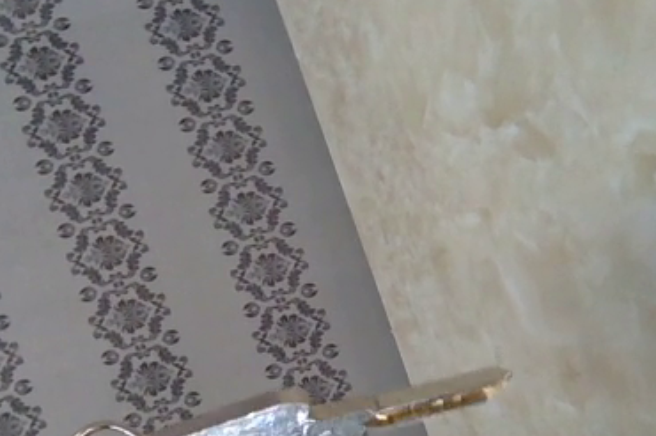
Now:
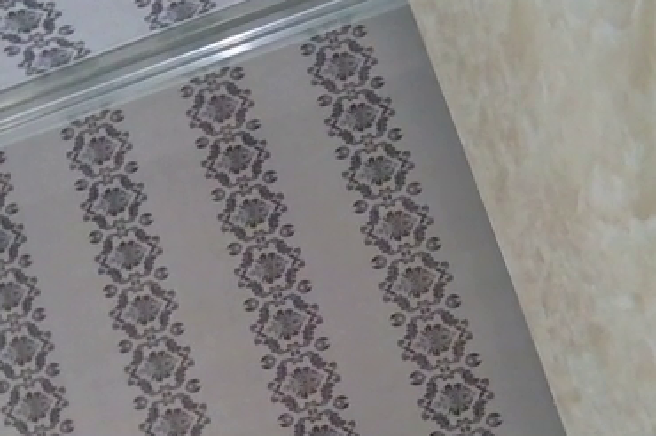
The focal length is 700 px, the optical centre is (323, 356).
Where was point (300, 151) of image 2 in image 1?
[118, 58]
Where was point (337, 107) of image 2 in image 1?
[159, 11]
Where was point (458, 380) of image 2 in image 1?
[293, 311]
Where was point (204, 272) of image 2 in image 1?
[9, 192]
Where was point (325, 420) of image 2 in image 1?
[154, 357]
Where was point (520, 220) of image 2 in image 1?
[360, 139]
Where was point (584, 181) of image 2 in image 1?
[432, 90]
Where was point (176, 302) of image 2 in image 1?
out of view
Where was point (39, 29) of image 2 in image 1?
out of view
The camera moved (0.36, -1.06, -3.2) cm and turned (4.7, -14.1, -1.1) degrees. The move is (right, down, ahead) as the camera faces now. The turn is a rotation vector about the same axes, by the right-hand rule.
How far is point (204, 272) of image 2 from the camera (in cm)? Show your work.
Match in image 1: (9, 192)
Lens distortion: small
Without the rotation = (9, 192) rotated by (-4.7, 14.1, 1.1) degrees = (204, 257)
Parallax in y = 257 - 272 = -15 px
Pixels from centre = 257 - 356 = -99 px
Depth = (focal length * move down - pixels from centre * move ahead) / parallax = (700 * (-1.06) - (-99) * (-3.2)) / (-15) = (-742 - 316.8) / (-15) = -1058.8 / (-15) = 70.6 cm
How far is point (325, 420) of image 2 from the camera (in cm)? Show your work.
Match in image 1: (154, 357)
Lens distortion: small
Without the rotation = (154, 357) rotated by (-4.7, 14.1, 1.1) degrees = (329, 412)
Parallax in y = 412 - 420 = -8 px, too small to triangulate
Depth: about 67.4 cm
